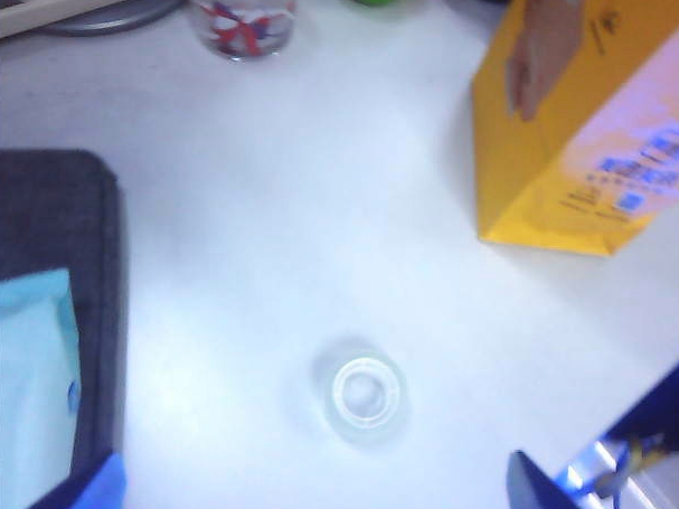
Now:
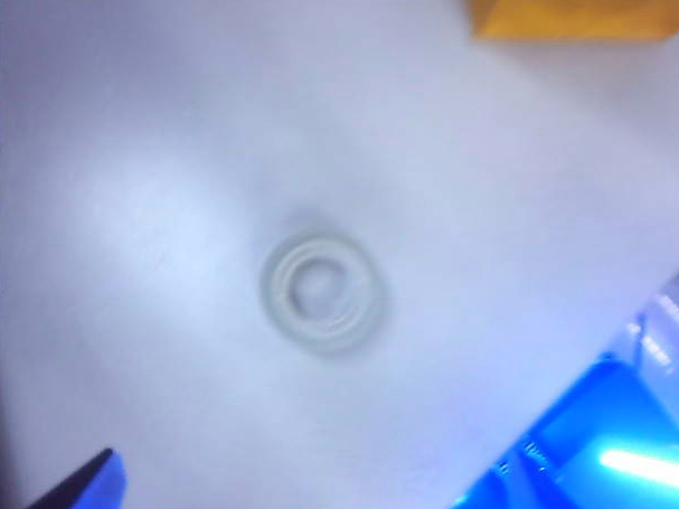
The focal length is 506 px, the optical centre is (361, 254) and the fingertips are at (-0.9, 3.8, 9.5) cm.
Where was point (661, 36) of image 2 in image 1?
[606, 255]
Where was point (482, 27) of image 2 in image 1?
[486, 232]
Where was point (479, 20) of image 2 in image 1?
[483, 226]
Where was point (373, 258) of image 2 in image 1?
[403, 374]
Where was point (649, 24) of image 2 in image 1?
[596, 246]
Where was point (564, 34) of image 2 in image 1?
[540, 244]
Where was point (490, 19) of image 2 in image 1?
[493, 228]
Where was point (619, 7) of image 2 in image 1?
[574, 233]
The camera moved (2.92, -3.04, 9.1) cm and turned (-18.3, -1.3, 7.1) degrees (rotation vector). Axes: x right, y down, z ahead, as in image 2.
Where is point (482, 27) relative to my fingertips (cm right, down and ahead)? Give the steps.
Match in image 1: (486, 232)
Lens distortion: small
Without the rotation = (486, 232) rotated by (18.3, 1.3, -7.1) degrees = (493, 44)
Parallax in y = 44 - 27 = 17 px
Pixels from centre = 44 - 254 = -210 px
Depth = (focal length * move down - pixels from centre * move ahead) / parallax = (506 * (-3.04) - (-210) * 9.1) / 17 = (-1538.24 - (-1911)) / 17 = 372.76 / 17 = 21.9 cm
Right of the camera = (x - centre x) * depth / focal length = (482 - 361) * 21.9 / 506 = 5.2 cm
Down from the camera = (y - centre y) * depth / focal length = (27 - 254) * 21.9 / 506 = -9.8 cm
From the fingertips = (right, down, depth) - fingertips = (5.2, -9.8, 21.9) - (-0.9, 3.8, 9.5) = (6.1, -13.6, 12.4) cm
Would closing now pinch that exact spot? no
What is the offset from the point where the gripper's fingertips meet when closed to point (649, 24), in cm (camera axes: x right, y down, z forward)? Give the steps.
Match in image 1: (596, 246)
Lens distortion: small
Without the rotation = (596, 246) rotated by (18.3, 1.3, -7.1) degrees = (613, 44)
Parallax in x = 613 - 649 = -36 px
Pixels from centre = 613 - 361 = 252 px
Depth = (focal length * move right - pixels from centre * move ahead) / parallax = (506 * 2.92 - 252 * 9.1) / (-36) = (1477.52 - 2293.2) / (-36) = -815.68 / (-36) = 22.7 cm
Right of the camera = (x - centre x) * depth / focal length = (649 - 361) * 22.7 / 506 = 12.9 cm
Down from the camera = (y - centre y) * depth / focal length = (24 - 254) * 22.7 / 506 = -10.3 cm
From the fingertips = (right, down, depth) - fingertips = (12.9, -10.3, 22.7) - (-0.9, 3.8, 9.5) = (13.8, -14.1, 13.2) cm
Would closing now pinch that exact spot? no
